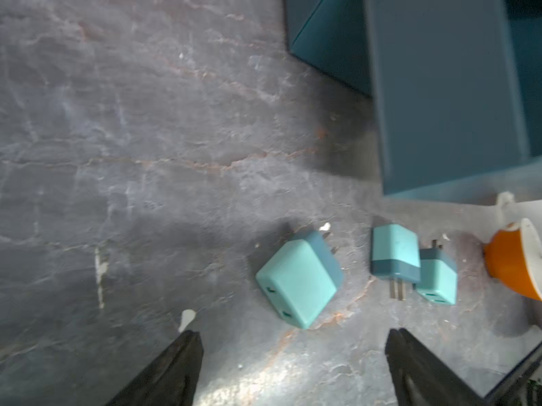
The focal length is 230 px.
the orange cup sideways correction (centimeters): 32.1 to the right
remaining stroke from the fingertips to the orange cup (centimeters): 20.5
